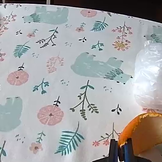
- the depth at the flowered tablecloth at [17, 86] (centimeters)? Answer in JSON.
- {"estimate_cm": 18.1}
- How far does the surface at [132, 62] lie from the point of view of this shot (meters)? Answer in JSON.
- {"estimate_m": 0.216}
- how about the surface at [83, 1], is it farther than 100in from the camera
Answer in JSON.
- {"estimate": false}
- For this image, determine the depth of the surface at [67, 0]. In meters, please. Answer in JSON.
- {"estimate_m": 1.175}
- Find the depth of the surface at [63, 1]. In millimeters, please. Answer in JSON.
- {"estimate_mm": 1192}
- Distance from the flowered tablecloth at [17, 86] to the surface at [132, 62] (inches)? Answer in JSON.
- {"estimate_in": 5.2}
